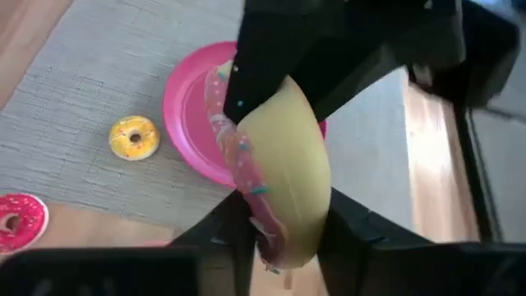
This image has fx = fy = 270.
Which side should the gripper move toward to decrease its distance from the pink donut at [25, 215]? -> Left
When the pink donut is moved to the pink plate at [192, 136], does it go right or left in the photo? -> Right
If the pink donut is your reference, is the pink plate at [192, 136] up or down in this image? -> Up
